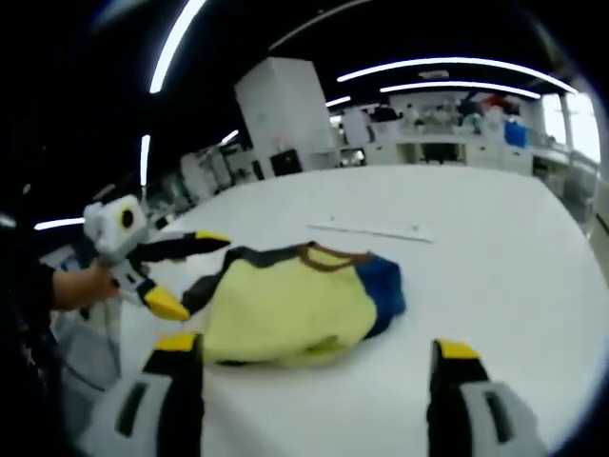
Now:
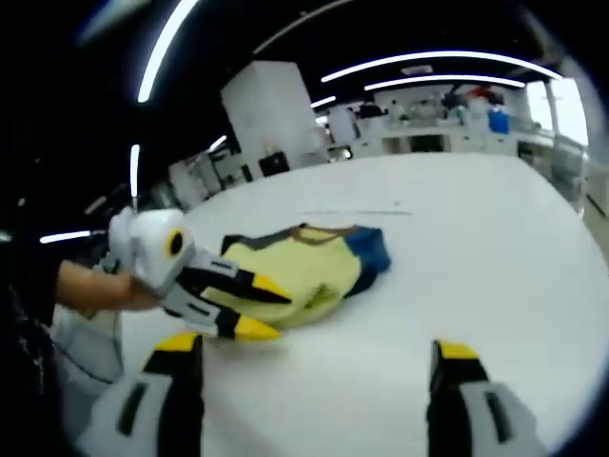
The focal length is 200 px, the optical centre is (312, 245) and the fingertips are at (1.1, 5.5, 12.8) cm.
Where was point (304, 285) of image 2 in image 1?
[311, 322]
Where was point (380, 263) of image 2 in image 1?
[395, 306]
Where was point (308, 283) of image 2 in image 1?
[316, 320]
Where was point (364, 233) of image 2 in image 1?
[380, 266]
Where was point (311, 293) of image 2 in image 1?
[319, 334]
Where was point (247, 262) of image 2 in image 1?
[249, 283]
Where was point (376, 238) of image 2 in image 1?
[392, 275]
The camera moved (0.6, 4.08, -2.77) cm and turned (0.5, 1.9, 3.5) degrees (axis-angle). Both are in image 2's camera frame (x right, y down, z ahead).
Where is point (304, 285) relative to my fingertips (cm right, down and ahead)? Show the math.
Same point in image 1: (311, 322)
Lens distortion: too large to triangulate
Estimated depth ≈ 25.4 cm
Right of the camera = (x - centre x) × depth / focal length = (304 - 312) × 25.4 / 200 = -1.0 cm
Down from the camera = (y - centre y) × depth / focal length = (285 - 245) × 25.4 / 200 = 5.1 cm
From the fingertips = (right, down, depth) - fingertips = (-1.0, 5.1, 25.4) - (1.1, 5.5, 12.8) = (-2.1, -0.4, 12.6) cm
Is that point where the fingertips would close? no
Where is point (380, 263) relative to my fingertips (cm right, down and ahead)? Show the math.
Same point in image 1: (395, 306)
Lens distortion: too large to triangulate
Estimated depth ≈ 24.9 cm
Right of the camera ≈ 8.8 cm
Down from the camera ≈ 2.3 cm
From the fingertips = (right, down, depth) - fingertips = (8.8, 2.3, 24.9) - (1.1, 5.5, 12.8) = (7.7, -3.2, 12.1) cm
Is that point where the fingertips would close? no
